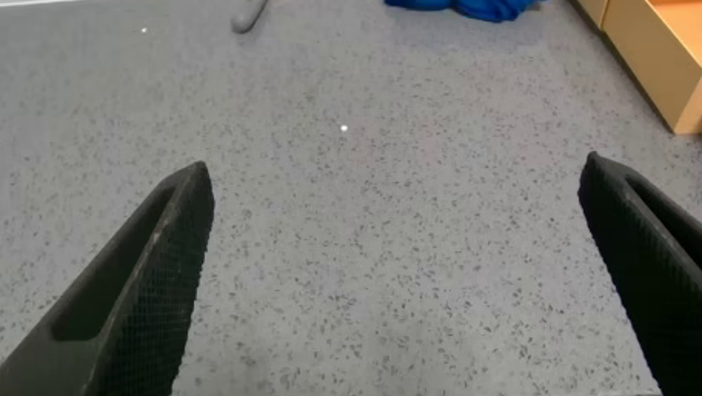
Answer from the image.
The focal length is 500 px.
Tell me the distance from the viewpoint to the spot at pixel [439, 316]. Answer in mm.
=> Approx. 290 mm
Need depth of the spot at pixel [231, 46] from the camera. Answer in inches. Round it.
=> Approx. 21 in
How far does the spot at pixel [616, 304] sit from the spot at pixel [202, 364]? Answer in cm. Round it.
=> Approx. 24 cm
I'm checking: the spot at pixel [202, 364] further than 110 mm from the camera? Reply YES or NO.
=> YES
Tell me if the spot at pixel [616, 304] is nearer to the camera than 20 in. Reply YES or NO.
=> YES
